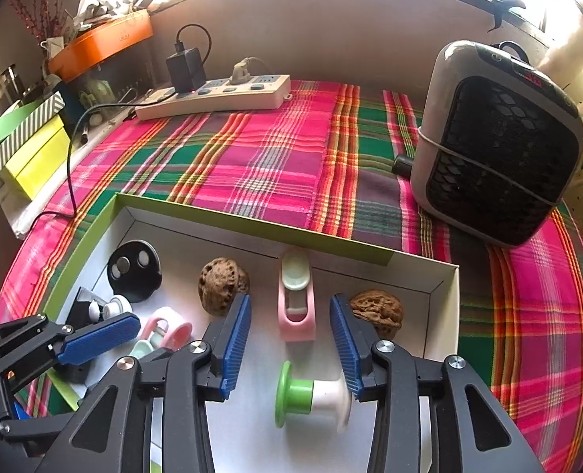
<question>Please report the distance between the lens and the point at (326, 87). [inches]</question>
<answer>12.8in</answer>
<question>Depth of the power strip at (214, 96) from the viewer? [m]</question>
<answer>0.279m</answer>
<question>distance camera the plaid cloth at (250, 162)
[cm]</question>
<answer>21.7cm</answer>
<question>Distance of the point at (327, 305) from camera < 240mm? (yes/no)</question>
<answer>Yes</answer>
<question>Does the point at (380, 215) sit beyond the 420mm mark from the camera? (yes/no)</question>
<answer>No</answer>
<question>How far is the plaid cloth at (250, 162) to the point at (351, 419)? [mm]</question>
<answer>212mm</answer>
